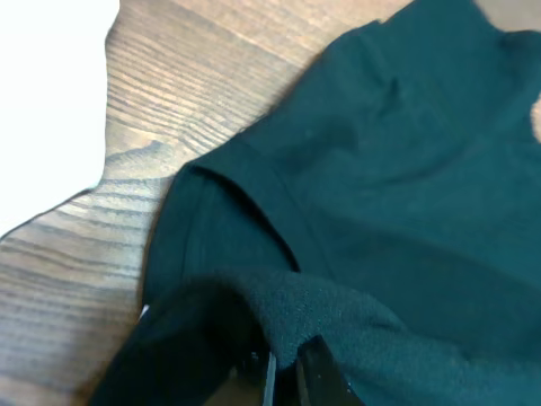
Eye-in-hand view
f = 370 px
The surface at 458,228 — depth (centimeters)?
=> Approx. 24.8 cm.
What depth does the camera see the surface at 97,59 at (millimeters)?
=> Approx. 174 mm.
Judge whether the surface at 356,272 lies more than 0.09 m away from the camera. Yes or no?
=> Yes.
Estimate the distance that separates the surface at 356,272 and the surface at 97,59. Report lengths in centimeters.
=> Approx. 17.4 cm.
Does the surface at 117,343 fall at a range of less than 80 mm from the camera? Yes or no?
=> No.
